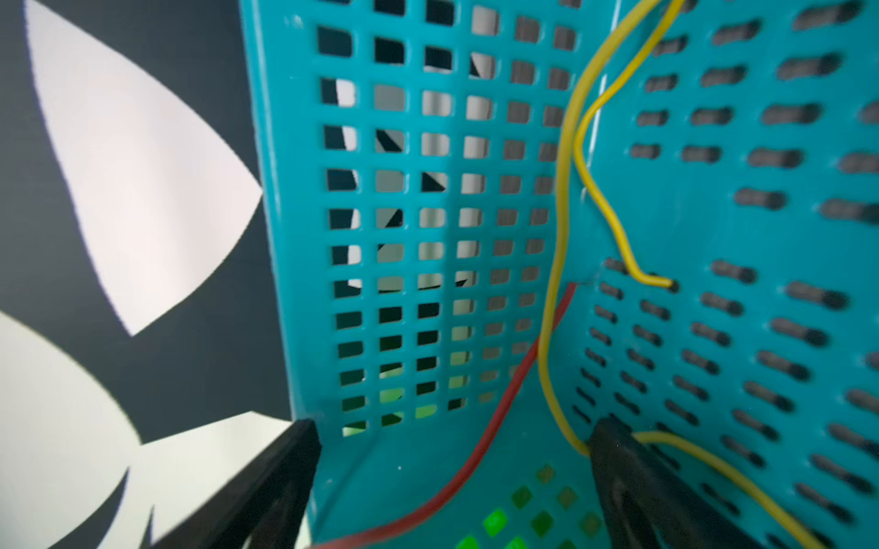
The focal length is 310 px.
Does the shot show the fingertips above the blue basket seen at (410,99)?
No
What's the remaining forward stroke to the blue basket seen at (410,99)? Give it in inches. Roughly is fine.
1 in
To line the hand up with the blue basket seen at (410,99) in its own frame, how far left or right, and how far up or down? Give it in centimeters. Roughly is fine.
Left: 1 cm and up: 9 cm
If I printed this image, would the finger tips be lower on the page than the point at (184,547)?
No
